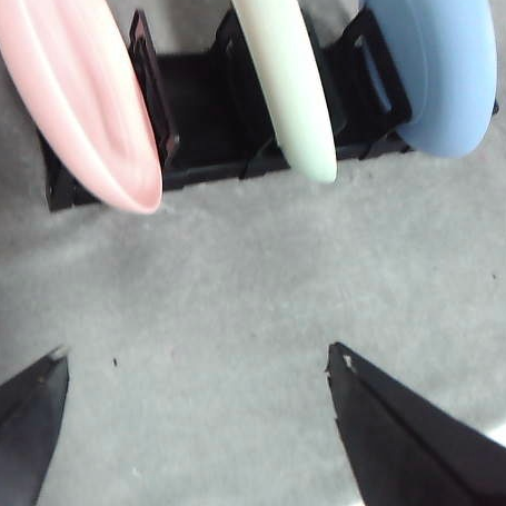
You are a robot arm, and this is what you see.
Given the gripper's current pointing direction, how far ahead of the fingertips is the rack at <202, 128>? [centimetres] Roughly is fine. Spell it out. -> thirty-two centimetres
